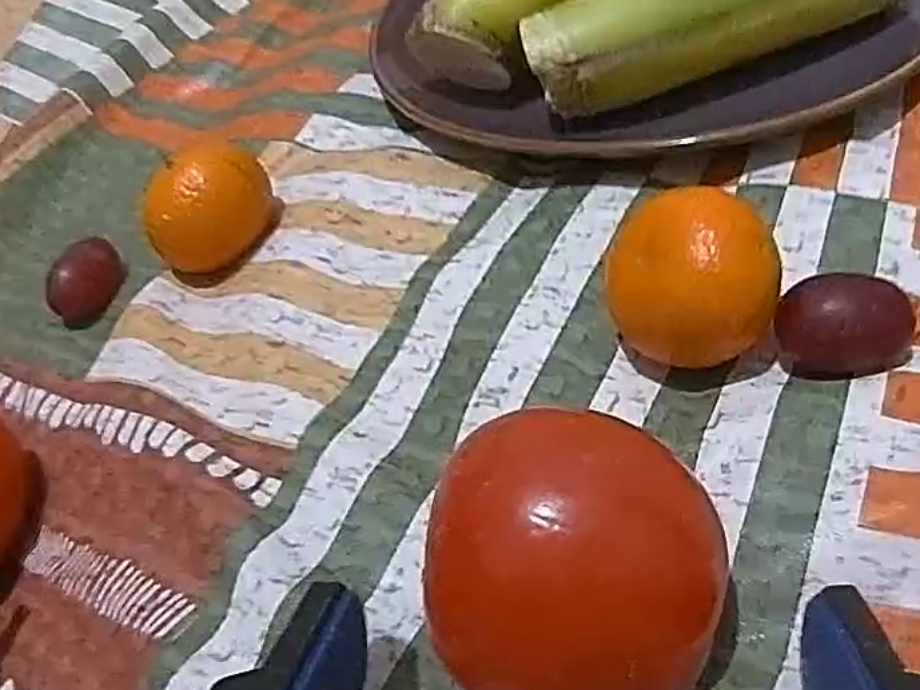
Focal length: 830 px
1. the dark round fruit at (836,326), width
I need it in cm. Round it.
Maybe 2 cm.
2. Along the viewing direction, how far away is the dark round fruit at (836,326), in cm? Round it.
Its depth is about 15 cm.
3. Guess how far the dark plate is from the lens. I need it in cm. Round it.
It's 20 cm away.
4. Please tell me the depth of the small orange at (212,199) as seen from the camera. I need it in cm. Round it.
About 20 cm from the camera.
